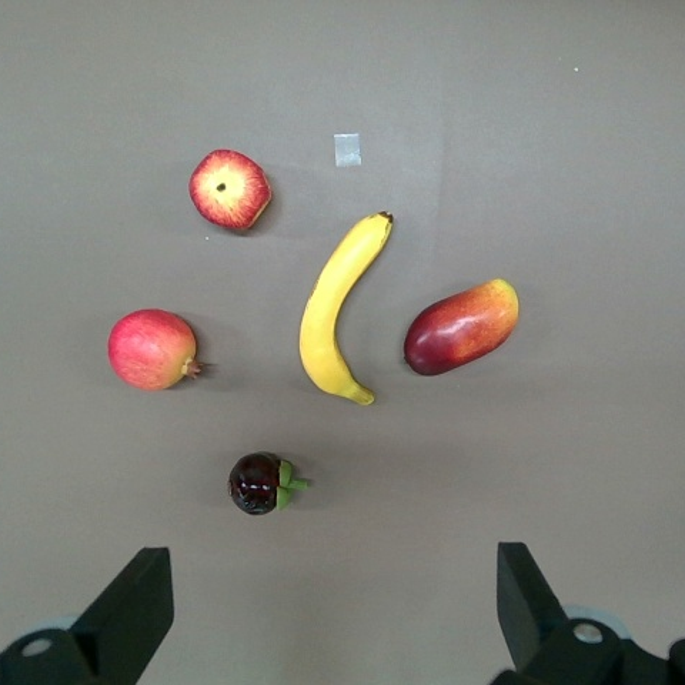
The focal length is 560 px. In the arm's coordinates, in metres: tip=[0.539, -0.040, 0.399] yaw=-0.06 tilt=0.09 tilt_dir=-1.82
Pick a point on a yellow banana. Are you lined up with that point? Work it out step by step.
Yellow banana: at (326, 364)
Going straight down, the gripper lands at: (369, 338)
Gap right in the image ≈ -0.042 m
Gap up in the image ≈ -0.020 m
Image right, in the arm's axes = (cos(yaw), sin(yaw)) = (cos(-0.06), sin(-0.06)) = (0.998, -0.060)
Image up, in the arm's axes = (-sin(yaw), cos(yaw)) = (0.060, 0.998)
Move = gap right * image right + gap up * image up = -0.042 * (0.998, -0.060) + (-0.020) * (0.060, 0.998) = (-0.043, -0.017) m
New position = tip + move = (0.539, -0.040) + (-0.043, -0.017) = (0.496, -0.057) m
Length of the move = sqrt((-0.043)^2 + (-0.017)^2) = 0.046 m
Lined up (within 0.02 m)? 0.046 >= 0.02, so no
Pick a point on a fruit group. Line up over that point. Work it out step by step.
Fruit group: at (150, 341)
Going straight down, the gripper lands at: (369, 338)
Gap right in the image ≈ -0.196 m
Gap up in the image ≈ 0.011 m
Image right, in the arm's axes = (cos(yaw), sin(yaw)) = (cos(-0.06), sin(-0.06)) = (0.998, -0.060)
Image up, in the arm's axes = (-sin(yaw), cos(yaw)) = (0.060, 0.998)
Move = gap right * image right + gap up * image up = -0.196 * (0.998, -0.060) + 0.011 * (0.060, 0.998) = (-0.195, 0.023) m
New position = tip + move = (0.539, -0.040) + (-0.195, 0.023) = (0.344, -0.017) m
Length of the move = sqrt((-0.195)^2 + 0.023^2) = 0.196 m
Already lined up (within 0.02 m)? 0.196 >= 0.02, so no
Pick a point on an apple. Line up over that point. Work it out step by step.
Apple: at (230, 186)
Going straight down, the gripper lands at: (369, 338)
Gap right in the image ≈ -0.116 m
Gap up in the image ≈ 0.145 m
Image right, in the arm's axes = (cos(yaw), sin(yaw)) = (cos(-0.06), sin(-0.06)) = (0.998, -0.060)
Image up, in the arm's axes = (-sin(yaw), cos(yaw)) = (0.060, 0.998)
Move = gap right * image right + gap up * image up = -0.116 * (0.998, -0.060) + 0.145 * (0.060, 0.998) = (-0.107, 0.152) m
New position = tip + move = (0.539, -0.040) + (-0.107, 0.152) = (0.432, 0.112) m
Length of the move = sqrt((-0.107)^2 + 0.152^2) = 0.186 m
Already lined up (within 0.02 m)? 0.186 >= 0.02, so no
